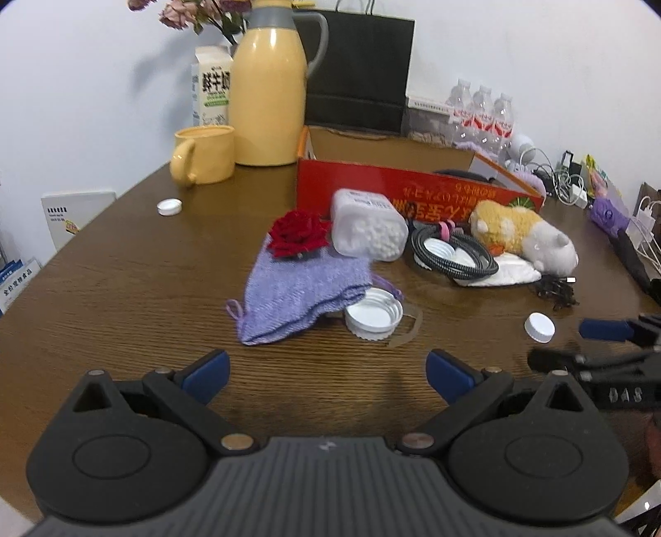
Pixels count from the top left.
| farther of the spot at <156, 51> and the spot at <112, 271> | The spot at <156, 51>. |
| point-to-point distance the spot at <283, 162>–the spot at <223, 121> | 182 mm. |
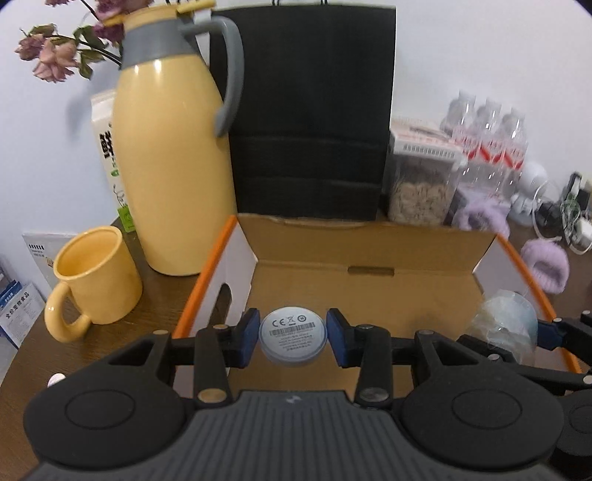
| farther of the spot at <93, 113> and the spot at <171, 401> | The spot at <93, 113>. |
| point-to-point distance the spot at <171, 401>–the spot at <400, 109> | 513 mm. |
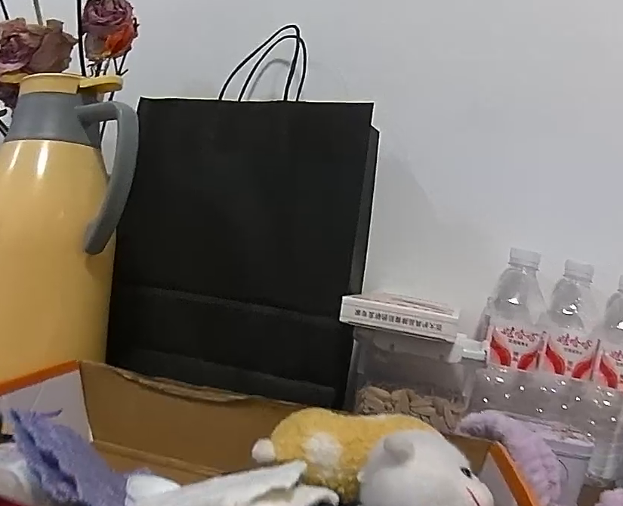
| farther of the spot at <87, 235> and the spot at <182, 63> | The spot at <182, 63>. |
| point-to-point distance the spot at <559, 504>–the spot at <254, 297> | 345 mm. |
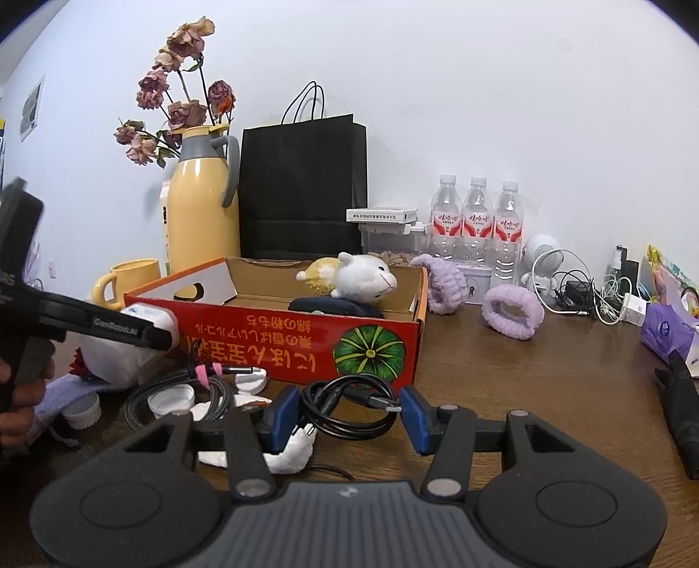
| farther of the spot at <396, 51> and the spot at <98, 404> | The spot at <396, 51>. |
| point-to-point distance the spot at <475, 483>–the spot at <126, 275> | 552 mm. |
